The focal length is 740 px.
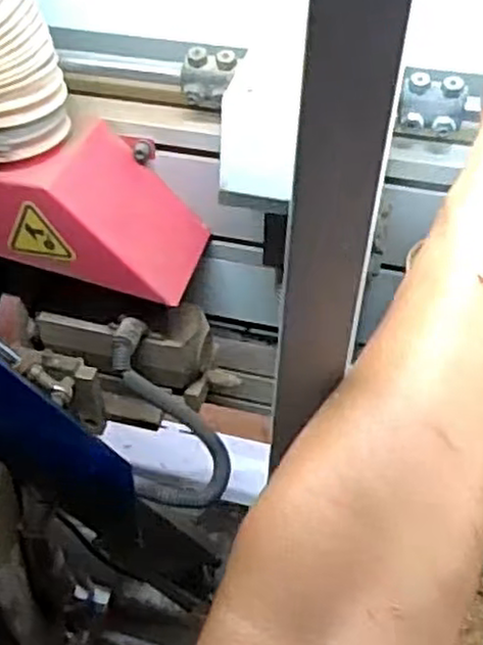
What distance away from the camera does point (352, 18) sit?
0.712ft

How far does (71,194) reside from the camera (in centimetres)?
60.6

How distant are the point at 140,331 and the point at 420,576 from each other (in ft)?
1.510

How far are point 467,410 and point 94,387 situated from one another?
1.648 feet

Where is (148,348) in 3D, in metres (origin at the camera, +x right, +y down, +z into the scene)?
(-0.088, 0.024, 0.698)

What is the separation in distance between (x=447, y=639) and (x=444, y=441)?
0.071 m

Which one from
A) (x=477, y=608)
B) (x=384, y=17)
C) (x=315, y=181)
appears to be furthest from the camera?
(x=477, y=608)

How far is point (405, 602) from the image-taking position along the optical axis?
26.8 centimetres

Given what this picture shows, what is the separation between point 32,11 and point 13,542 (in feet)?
1.540

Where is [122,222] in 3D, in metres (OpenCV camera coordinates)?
(-0.104, -0.087, 0.641)

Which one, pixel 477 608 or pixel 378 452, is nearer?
pixel 378 452

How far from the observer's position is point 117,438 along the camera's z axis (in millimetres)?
1069

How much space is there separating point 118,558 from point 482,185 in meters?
0.655

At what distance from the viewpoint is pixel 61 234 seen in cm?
62.8

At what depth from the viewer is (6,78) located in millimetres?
564

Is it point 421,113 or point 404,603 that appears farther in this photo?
point 421,113

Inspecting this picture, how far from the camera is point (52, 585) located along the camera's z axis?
79.4 cm

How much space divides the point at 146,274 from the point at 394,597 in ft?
1.371

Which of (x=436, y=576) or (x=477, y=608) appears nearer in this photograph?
(x=436, y=576)

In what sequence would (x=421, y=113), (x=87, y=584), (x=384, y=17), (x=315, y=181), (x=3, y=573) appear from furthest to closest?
(x=87, y=584), (x=3, y=573), (x=421, y=113), (x=315, y=181), (x=384, y=17)

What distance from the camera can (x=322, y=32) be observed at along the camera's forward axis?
22.3cm

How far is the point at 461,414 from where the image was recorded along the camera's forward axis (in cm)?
30.0

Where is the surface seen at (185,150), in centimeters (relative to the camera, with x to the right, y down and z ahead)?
(-5.3, -16.2, 69.5)
